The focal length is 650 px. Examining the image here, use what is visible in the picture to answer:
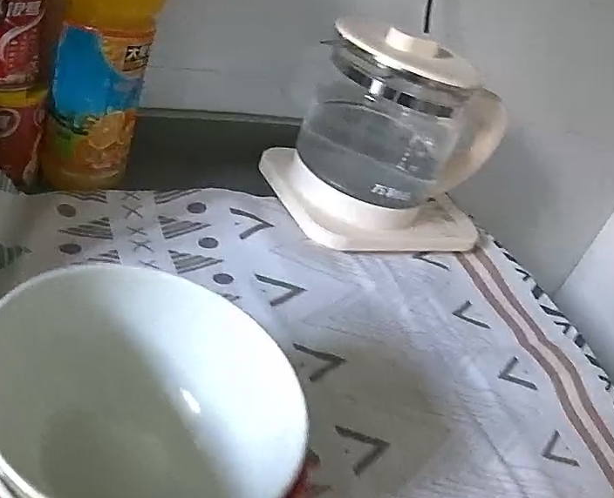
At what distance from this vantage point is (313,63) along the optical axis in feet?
2.273

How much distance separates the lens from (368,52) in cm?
55.0

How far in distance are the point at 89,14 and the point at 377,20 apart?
28.1 centimetres

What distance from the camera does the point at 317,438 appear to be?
17.58 inches

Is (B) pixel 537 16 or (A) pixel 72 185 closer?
(A) pixel 72 185

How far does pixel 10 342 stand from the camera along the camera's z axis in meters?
0.276

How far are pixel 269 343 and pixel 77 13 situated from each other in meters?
0.326

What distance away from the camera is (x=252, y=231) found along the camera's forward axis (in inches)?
23.63

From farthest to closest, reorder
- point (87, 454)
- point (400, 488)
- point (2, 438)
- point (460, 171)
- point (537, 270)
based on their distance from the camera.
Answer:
point (537, 270) > point (460, 171) > point (400, 488) > point (87, 454) > point (2, 438)

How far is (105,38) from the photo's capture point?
19.15 inches

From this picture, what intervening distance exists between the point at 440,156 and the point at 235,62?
0.224m

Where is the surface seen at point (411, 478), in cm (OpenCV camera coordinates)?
(7.7, 16.2, 44.7)

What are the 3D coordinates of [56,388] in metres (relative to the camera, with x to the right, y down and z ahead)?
(-0.123, 0.066, 0.300)

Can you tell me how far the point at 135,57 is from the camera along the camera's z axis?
510 millimetres

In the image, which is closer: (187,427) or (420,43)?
(187,427)

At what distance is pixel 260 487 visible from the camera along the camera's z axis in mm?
276

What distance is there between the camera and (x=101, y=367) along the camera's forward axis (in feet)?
1.054

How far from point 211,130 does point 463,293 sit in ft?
0.993

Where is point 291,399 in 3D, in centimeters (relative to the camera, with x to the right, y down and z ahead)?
(-0.7, 7.1, 30.7)

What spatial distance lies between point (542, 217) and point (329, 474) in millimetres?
809

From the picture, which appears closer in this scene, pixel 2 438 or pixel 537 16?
pixel 2 438

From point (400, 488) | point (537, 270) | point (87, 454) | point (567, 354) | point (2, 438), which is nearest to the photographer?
point (2, 438)

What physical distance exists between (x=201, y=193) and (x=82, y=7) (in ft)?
0.709
